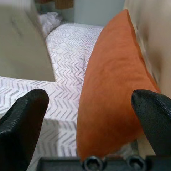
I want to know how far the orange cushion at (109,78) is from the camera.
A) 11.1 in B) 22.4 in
A)
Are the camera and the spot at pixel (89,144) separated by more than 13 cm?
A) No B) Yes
B)
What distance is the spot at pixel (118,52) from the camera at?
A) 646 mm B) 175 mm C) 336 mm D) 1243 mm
C)
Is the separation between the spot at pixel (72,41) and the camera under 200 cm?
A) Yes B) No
A)
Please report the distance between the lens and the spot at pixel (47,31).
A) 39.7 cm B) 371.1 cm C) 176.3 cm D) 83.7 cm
D)
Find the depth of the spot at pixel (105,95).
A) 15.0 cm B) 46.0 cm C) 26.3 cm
C)
